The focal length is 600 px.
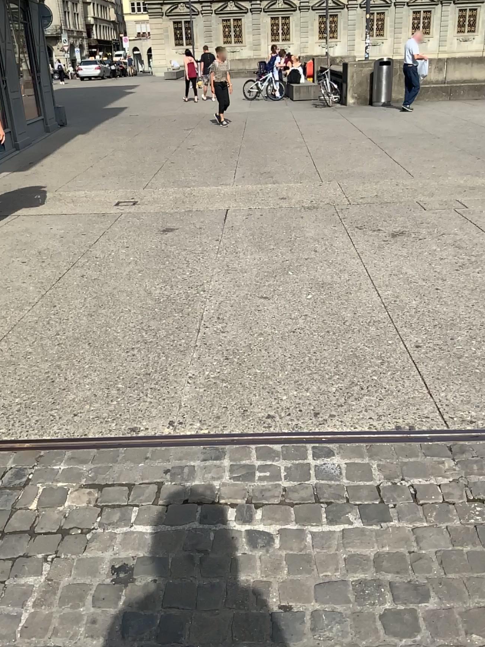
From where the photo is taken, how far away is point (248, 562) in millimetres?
1881

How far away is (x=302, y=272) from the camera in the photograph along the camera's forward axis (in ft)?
14.7

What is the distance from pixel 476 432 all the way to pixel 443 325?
1142 mm

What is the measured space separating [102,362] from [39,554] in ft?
4.48

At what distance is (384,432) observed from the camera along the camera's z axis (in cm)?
249

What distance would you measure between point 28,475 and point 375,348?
1844 mm

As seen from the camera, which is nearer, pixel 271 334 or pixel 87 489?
pixel 87 489

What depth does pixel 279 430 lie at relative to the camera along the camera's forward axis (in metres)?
2.56

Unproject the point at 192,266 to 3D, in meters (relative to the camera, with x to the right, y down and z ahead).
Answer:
(-0.39, -0.45, 4.69)

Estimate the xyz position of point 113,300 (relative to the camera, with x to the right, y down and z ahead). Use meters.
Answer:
(-0.88, -0.16, 4.07)

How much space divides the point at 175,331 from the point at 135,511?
1575 mm

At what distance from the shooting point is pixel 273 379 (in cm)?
297

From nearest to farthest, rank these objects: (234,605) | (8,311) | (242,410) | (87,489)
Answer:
(234,605), (87,489), (242,410), (8,311)

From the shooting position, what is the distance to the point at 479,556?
1.86 meters

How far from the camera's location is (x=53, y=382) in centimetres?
302

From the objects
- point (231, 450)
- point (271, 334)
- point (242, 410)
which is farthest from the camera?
point (271, 334)

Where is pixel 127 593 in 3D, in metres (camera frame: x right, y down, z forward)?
(-0.34, 0.79, 1.79)

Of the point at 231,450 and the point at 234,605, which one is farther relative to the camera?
the point at 231,450

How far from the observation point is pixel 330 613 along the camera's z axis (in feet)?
5.60

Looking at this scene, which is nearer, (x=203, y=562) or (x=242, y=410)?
(x=203, y=562)

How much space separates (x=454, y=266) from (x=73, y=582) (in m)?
3.54

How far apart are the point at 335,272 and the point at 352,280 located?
0.71ft

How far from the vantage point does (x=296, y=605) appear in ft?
5.69
